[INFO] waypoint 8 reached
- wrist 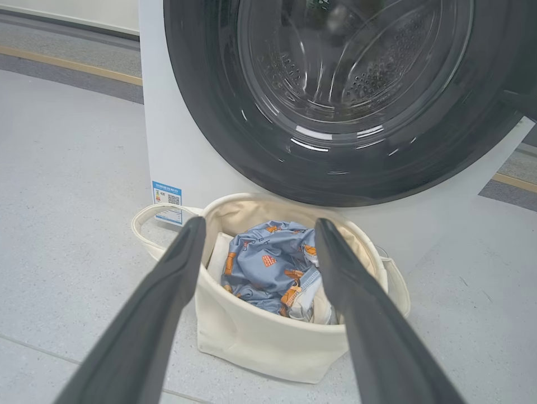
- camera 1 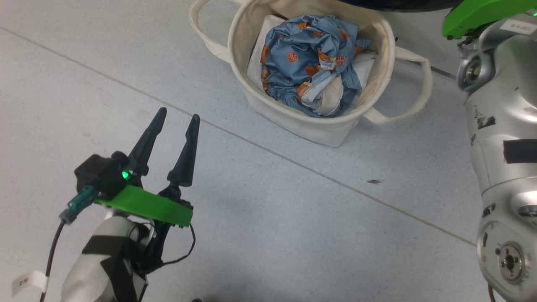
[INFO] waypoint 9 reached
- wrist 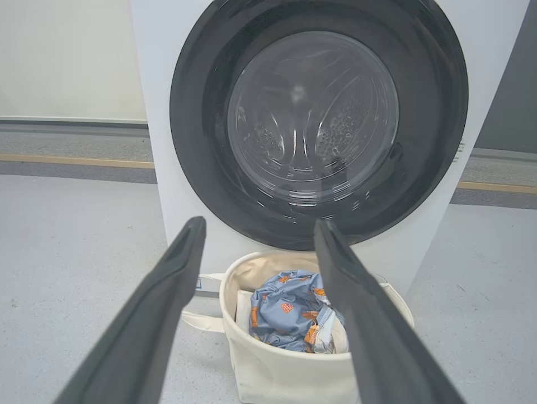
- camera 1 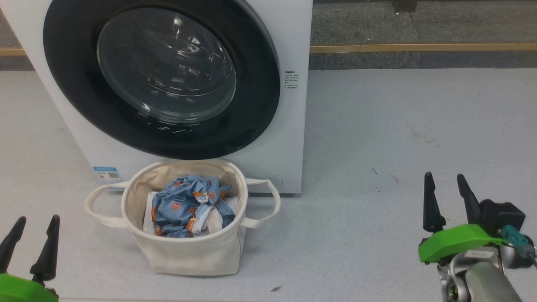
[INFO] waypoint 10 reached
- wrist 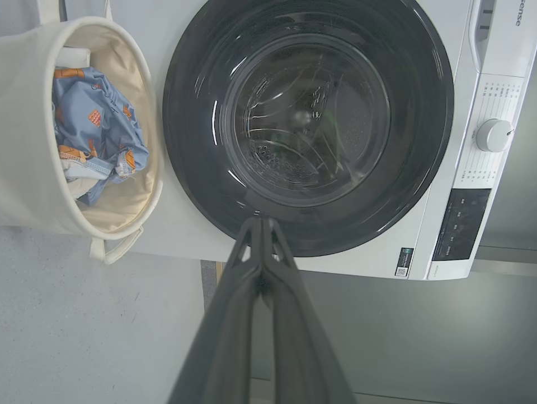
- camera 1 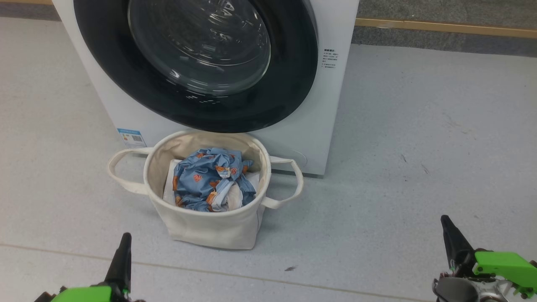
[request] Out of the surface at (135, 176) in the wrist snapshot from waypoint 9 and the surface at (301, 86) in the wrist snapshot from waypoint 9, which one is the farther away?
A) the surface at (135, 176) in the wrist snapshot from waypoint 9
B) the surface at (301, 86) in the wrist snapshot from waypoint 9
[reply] A
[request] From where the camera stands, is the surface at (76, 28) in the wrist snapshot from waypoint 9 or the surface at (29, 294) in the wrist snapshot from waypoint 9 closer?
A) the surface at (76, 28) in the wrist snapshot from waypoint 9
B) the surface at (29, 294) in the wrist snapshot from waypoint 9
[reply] B
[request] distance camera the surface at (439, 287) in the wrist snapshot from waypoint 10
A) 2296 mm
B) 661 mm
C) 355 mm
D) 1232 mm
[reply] D
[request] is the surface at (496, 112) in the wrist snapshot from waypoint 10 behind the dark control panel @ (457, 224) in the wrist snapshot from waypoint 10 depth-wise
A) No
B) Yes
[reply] A
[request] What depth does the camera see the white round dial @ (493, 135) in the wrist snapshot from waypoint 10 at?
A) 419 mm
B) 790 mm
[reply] A
